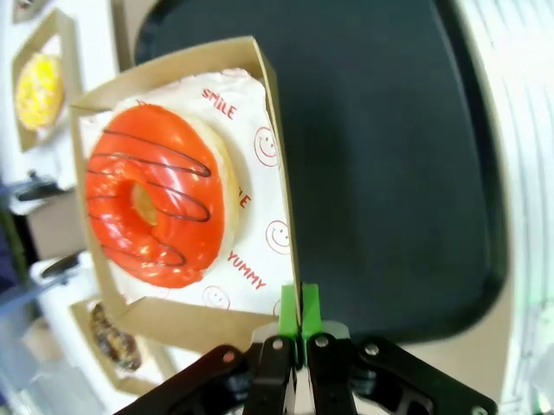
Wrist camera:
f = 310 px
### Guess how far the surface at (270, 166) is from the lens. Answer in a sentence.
In camera coordinates, the surface at (270, 166) has a depth of 5.4 inches.

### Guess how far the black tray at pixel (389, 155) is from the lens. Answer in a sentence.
In camera coordinates, the black tray at pixel (389, 155) has a depth of 8.5 inches.

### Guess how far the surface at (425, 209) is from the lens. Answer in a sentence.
In camera coordinates, the surface at (425, 209) has a depth of 8.5 inches.

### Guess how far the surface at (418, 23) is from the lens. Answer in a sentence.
In camera coordinates, the surface at (418, 23) has a depth of 7.4 inches.

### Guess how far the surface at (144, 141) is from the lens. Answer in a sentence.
In camera coordinates, the surface at (144, 141) has a depth of 4.8 inches.

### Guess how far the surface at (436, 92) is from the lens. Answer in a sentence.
In camera coordinates, the surface at (436, 92) has a depth of 7.7 inches.

